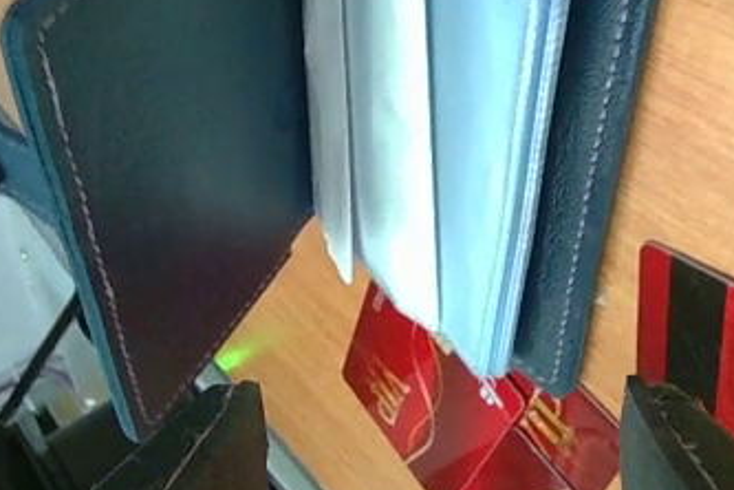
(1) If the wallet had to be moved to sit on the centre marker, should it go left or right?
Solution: right
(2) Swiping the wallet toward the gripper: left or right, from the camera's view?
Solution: right
